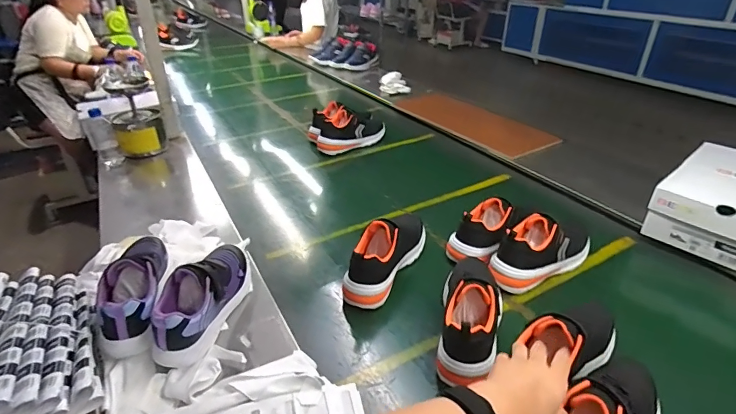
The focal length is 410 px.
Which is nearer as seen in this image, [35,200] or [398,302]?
[398,302]

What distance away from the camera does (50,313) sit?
576 millimetres

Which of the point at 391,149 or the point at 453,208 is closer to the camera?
the point at 453,208

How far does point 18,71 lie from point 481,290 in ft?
8.080

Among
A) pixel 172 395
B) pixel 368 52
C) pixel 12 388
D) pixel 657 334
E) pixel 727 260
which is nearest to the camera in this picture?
pixel 12 388

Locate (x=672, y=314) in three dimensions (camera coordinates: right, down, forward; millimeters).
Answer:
(675, 238, 925)

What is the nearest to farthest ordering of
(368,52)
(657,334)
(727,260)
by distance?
1. (727,260)
2. (657,334)
3. (368,52)

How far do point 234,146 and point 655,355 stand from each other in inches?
51.86

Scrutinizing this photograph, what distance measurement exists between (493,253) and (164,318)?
574 mm

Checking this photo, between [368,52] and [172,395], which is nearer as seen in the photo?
[172,395]

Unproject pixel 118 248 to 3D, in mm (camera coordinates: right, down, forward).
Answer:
(-506, 85, 826)

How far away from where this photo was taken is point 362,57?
6.763 ft

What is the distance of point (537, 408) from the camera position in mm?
410

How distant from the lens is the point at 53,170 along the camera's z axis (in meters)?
2.054

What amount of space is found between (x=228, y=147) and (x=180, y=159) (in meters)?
0.163

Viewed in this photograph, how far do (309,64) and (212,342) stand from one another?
85.36 inches

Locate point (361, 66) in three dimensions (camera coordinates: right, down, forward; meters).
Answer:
(-0.035, -0.709, 2.065)

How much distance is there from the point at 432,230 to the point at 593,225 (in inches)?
13.86

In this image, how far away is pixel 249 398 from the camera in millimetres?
548

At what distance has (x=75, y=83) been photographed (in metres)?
2.105

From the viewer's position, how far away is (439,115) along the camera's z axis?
5.005ft

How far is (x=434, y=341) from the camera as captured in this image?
0.670 m

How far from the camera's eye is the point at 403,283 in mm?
826
